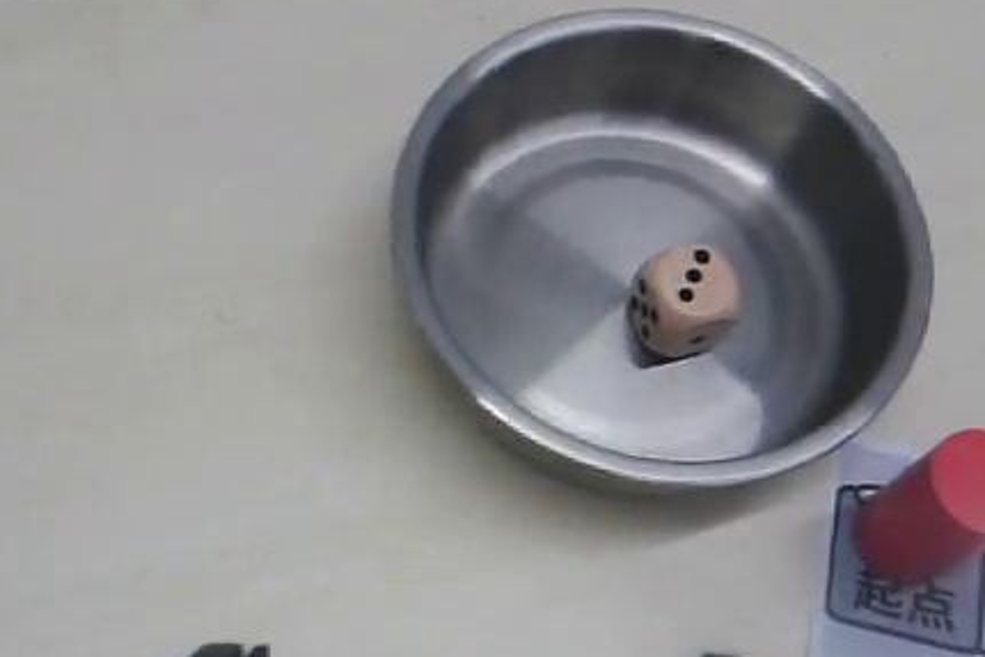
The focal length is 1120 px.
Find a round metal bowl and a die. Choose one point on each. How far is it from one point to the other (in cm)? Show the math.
Round metal bowl: at (599, 140), depth: about 42.7 cm
Die: at (686, 305), depth: about 37.2 cm
Offset across the image: about 7.5 cm
Depth offset = 42.7 - 37.2 = 5.5 cm
Total distance = sqrt(offset across the image^2 + depth offset^2) = sqrt(7.5^2 + 5.5^2) = 9.3 cm
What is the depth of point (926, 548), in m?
0.35
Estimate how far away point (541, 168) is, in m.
0.42
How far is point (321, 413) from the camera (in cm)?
37.8
